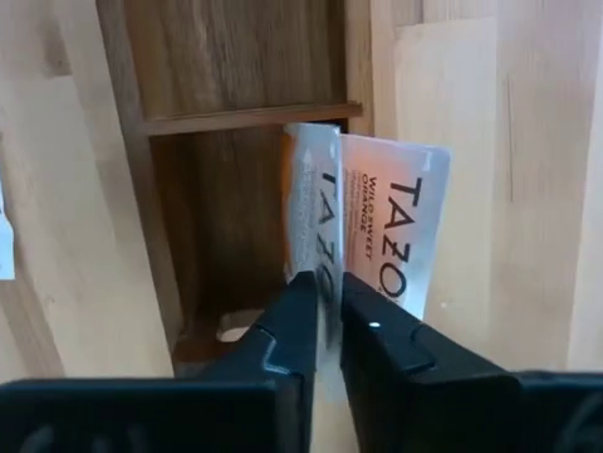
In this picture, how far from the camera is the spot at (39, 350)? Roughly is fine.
20 cm.
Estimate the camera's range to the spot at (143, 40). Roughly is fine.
16 cm.
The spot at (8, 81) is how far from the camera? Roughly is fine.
16 cm.
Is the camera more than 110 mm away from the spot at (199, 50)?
Yes.
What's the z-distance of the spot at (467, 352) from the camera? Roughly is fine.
7 cm.
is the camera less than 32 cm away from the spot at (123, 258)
Yes.
